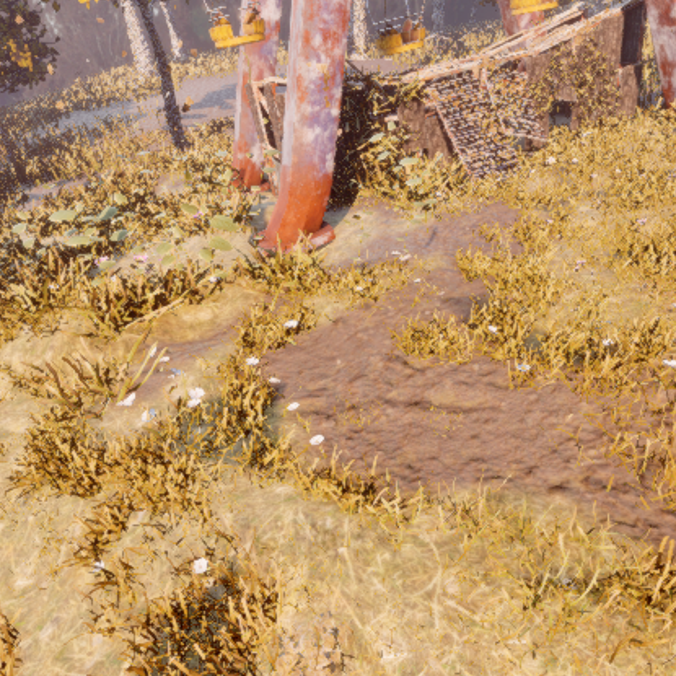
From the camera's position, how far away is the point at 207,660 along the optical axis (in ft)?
14.4

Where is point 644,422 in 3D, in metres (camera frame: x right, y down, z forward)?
(3.96, 1.11, 6.63)

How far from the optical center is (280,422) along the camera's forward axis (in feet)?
25.3

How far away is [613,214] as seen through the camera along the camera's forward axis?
45.9 ft

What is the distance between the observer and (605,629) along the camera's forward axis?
13.7 ft

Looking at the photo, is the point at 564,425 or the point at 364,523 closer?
the point at 364,523

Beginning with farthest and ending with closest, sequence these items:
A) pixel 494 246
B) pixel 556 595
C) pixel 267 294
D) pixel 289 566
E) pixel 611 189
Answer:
pixel 611 189 > pixel 494 246 > pixel 267 294 > pixel 289 566 > pixel 556 595

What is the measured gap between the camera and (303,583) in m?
5.10

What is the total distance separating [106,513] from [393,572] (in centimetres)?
368

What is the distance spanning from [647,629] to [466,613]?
1449 mm

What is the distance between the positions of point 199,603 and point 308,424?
118 inches

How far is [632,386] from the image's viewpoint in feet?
22.3

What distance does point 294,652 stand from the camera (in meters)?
4.46

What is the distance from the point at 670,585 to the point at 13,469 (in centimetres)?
914

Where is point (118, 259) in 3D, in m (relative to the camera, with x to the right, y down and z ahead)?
(-7.15, -2.48, 17.29)

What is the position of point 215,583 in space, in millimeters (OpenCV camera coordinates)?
(-1326, 2678, 5457)

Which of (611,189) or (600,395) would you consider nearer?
(600,395)

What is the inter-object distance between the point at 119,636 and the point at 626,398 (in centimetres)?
673

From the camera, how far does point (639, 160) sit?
54.0 feet

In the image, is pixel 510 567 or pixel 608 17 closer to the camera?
pixel 510 567

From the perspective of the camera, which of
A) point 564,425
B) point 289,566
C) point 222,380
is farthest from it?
point 222,380

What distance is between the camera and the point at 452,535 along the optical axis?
5.28 m

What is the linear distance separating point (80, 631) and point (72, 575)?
0.90m
